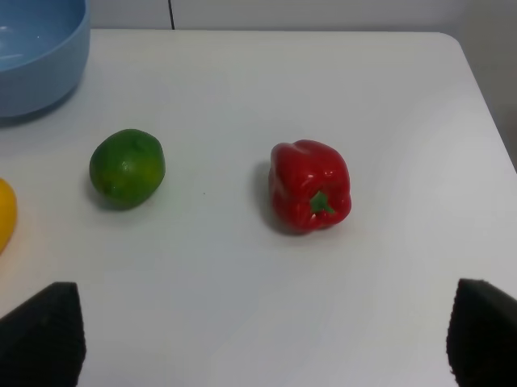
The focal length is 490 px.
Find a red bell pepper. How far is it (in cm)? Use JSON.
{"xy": [309, 179], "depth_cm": 42.8}
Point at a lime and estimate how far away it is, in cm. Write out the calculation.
Position in the image: (128, 161)
Endpoints: (101, 194), (156, 139)
Apparent size = sqrt((156 - 101)^2 + (194 - 139)^2) = 78 px
Actual size: about 7.5 cm
Distance from the camera = focal length * actual size / apparent size = 490 * 7.5 / 78 = 47.1 cm
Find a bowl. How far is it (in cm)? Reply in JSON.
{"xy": [44, 32], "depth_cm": 60.3}
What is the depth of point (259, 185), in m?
0.503
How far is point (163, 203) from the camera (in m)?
0.488
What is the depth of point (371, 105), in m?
0.585
